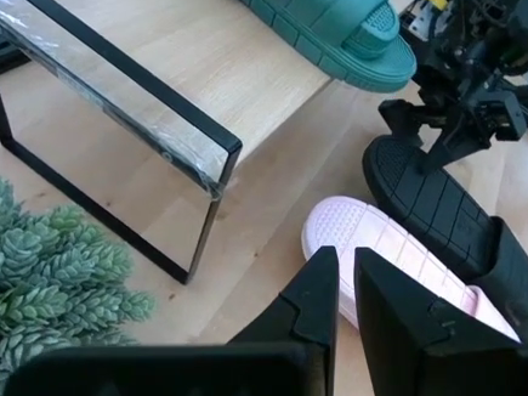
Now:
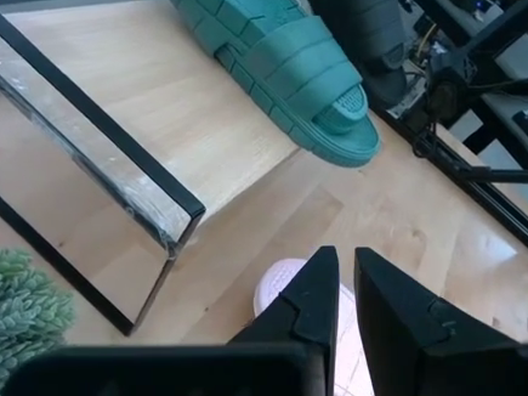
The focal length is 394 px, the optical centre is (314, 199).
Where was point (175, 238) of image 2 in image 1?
[215, 179]
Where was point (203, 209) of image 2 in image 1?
[239, 144]
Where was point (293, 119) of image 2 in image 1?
[321, 47]
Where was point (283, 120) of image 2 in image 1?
[311, 50]
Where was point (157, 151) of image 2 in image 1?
[186, 92]
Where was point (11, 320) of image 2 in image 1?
[73, 269]
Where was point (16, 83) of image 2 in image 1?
[36, 39]
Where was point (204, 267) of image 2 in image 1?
[249, 214]
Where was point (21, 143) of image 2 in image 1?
[56, 111]
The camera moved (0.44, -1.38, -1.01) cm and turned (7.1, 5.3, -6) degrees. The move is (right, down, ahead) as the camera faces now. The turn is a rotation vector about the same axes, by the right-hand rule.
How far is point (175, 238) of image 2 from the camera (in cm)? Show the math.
In image 1: (215, 179)
Lens distortion: small
Corrected for the turn = (215, 179) rotated by (-7.1, -5.3, 6) degrees = (175, 215)
Shift in y = 215 - 238 = -23 px
Pixels from centre = 215 - 199 = 16 px
Depth = (focal length * move down - pixels from centre * move ahead) / shift = (394 * (-1.38) - 16 * (-1.01)) / (-23) = (-543.72 - (-16.16)) / (-23) = -527.56 / (-23) = 22.9 cm
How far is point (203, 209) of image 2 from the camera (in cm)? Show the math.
In image 1: (239, 144)
Lens distortion: small
Corrected for the turn = (239, 144) rotated by (-7.1, -5.3, 6) degrees = (205, 183)
Shift in y = 183 - 209 = -26 px
Pixels from centre = 183 - 199 = -16 px
Depth = (focal length * move down - pixels from centre * move ahead) / shift = (394 * (-1.38) - (-16) * (-1.01)) / (-26) = (-543.72 - 16.16) / (-26) = -559.88 / (-26) = 21.5 cm
